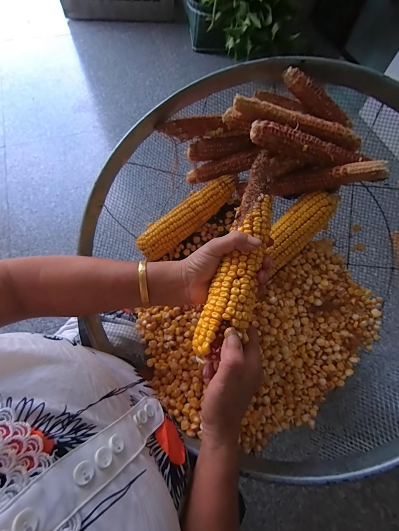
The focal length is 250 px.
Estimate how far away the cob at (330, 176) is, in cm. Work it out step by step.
Opposite edges: (271, 188), (388, 167)
Real span ≈ 16.3 cm
Span in the image = sqrt((388 - 271)^2 + (188 - 167)^2) = 119 px
Distance = focal length * real span / span in the image = 250 * 16.3 / 119 = 34.2 cm
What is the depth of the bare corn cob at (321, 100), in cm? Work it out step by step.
Opposite edges: (289, 66), (346, 127)
Real span ≈ 11.4 cm
Span in the image = sqrt((346 - 289)^2 + (127 - 66)^2) = 83 px
Distance = focal length * real span / span in the image = 250 * 11.4 / 83 = 34.3 cm
